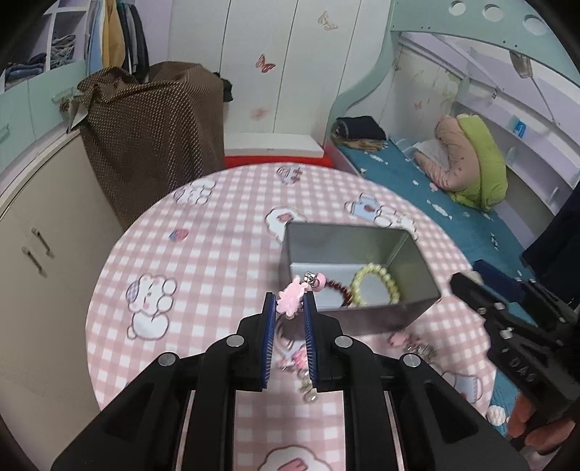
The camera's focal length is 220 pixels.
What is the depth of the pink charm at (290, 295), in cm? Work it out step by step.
Real size ≈ 2.4 cm
Edges: (281, 313), (300, 279)
Size in the image = √((300 - 281)² + (313 - 279)²) = 39 px
Distance = focal length · real size / size in the image = 220 · 2.4 / 39 = 13.5 cm
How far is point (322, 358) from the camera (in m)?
0.07
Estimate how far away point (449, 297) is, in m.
0.26
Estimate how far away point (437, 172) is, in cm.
119.5
